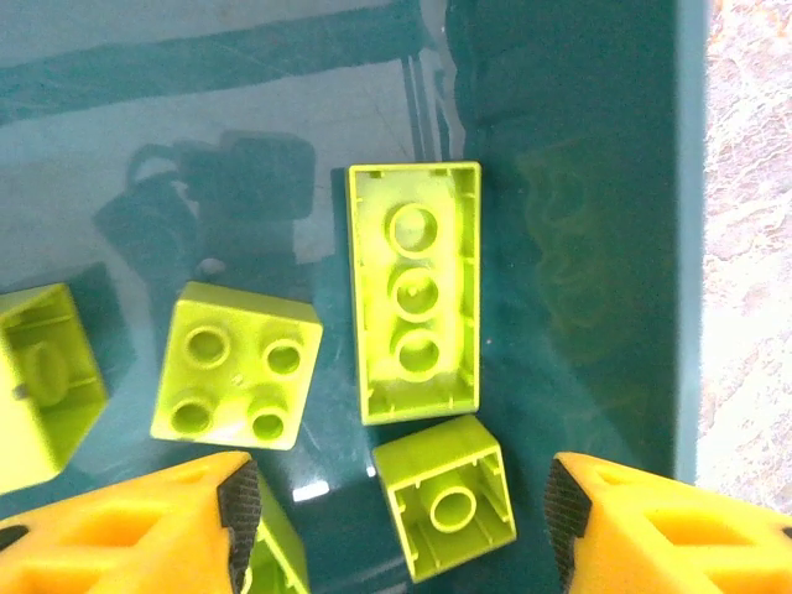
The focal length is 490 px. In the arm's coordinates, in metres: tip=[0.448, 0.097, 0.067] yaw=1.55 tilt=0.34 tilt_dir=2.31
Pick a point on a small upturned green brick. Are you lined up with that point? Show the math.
Small upturned green brick: at (444, 494)
Spot straight below the gripper: (370, 402)
Offset right in the picture ≈ 0.018 m
Offset up in the picture ≈ -0.025 m
Picture right, in the arm's axes = (cos(yaw), sin(yaw)) = (cos(1.55), sin(1.55)) = (0.021, 1.000)
Picture up, in the arm's axes = (-sin(yaw), cos(yaw)) = (-1.000, 0.021)
Move = offset right * picture right + offset up * picture up = 0.018 * (0.021, 1.000) + (-0.025) * (-1.000, 0.021) = (0.025, 0.017) m
Goal = tip + move = (0.448, 0.097) + (0.025, 0.017) = (0.473, 0.114) m
Distance to move = sqrt(0.025^2 + 0.017^2) = 0.030 m
Lined up (within 0.02 m)? 0.030 >= 0.02, so no
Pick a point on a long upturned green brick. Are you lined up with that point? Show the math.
Long upturned green brick: at (415, 291)
Spot straight below the gripper: (370, 402)
Offset right in the picture ≈ 0.012 m
Offset up in the picture ≈ 0.028 m
Picture right, in the arm's axes = (cos(yaw), sin(yaw)) = (cos(1.55), sin(1.55)) = (0.021, 1.000)
Picture up, in the arm's axes = (-sin(yaw), cos(yaw)) = (-1.000, 0.021)
Move = offset right * picture right + offset up * picture up = 0.012 * (0.021, 1.000) + 0.028 * (-1.000, 0.021) = (-0.028, 0.013) m
Goal = tip + move = (0.448, 0.097) + (-0.028, 0.013) = (0.420, 0.110) m
Distance to move = sqrt((-0.028)^2 + 0.013^2) = 0.031 m
Lined up (within 0.02 m)? 0.031 >= 0.02, so no
